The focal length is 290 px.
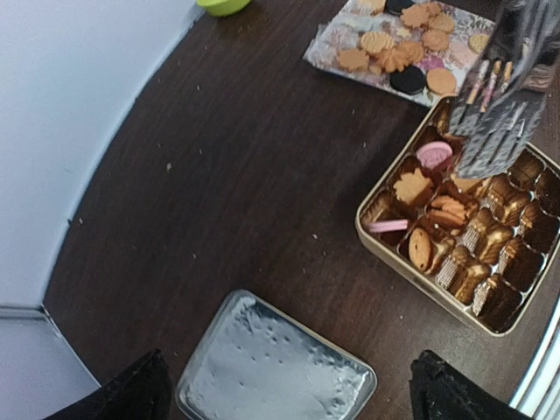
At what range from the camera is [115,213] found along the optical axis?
0.412 m

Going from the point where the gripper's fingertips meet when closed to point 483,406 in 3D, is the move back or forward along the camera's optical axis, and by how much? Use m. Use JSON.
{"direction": "back", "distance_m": 0.040}

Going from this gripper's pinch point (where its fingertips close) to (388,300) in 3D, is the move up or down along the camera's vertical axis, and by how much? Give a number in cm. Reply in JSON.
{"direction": "down", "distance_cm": 3.0}

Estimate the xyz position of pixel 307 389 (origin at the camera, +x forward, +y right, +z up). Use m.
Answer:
(0.278, 0.021, -0.182)

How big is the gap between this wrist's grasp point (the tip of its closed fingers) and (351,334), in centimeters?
21.2

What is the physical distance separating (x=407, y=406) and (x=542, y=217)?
0.237 meters

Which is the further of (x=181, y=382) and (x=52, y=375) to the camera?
(x=52, y=375)

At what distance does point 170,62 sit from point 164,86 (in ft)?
0.195

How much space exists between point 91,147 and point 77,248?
7.35 inches

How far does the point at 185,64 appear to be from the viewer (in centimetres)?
45.2

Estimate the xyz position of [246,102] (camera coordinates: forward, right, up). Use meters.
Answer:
(0.390, -0.058, 0.163)

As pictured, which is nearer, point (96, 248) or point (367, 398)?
point (367, 398)

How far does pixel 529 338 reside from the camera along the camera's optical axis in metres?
0.225

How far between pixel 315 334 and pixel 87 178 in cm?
48.5

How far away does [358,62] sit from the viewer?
1.117ft

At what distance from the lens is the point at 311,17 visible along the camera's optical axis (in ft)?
1.324

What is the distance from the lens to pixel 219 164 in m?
0.376

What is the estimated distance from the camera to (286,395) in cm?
28.2

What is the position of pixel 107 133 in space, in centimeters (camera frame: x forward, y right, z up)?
(46.8, -34.0, 16.1)

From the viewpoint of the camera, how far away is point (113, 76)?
427mm

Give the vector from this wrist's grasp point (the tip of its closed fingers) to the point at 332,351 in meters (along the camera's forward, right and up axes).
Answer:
(0.188, 0.045, -0.083)

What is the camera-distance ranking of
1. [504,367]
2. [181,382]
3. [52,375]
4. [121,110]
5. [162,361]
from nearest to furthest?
[162,361], [504,367], [181,382], [52,375], [121,110]

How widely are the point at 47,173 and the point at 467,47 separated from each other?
2.286ft

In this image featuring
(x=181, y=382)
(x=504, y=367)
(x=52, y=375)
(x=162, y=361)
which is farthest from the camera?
(x=52, y=375)

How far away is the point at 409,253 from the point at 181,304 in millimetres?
272

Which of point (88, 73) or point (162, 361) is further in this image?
point (88, 73)

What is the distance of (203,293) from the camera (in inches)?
13.33
